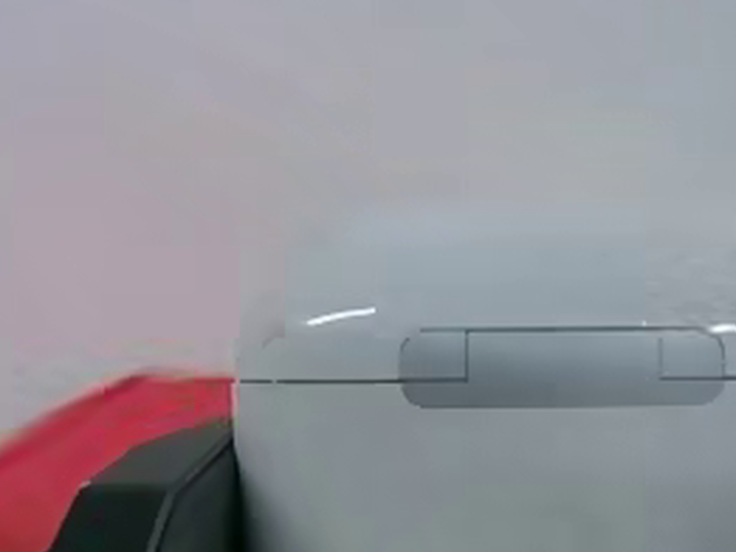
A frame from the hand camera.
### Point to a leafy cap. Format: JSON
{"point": null}

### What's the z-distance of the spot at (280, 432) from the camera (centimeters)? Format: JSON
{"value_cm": 8.9}

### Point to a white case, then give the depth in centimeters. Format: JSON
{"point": [545, 483], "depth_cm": 8.6}

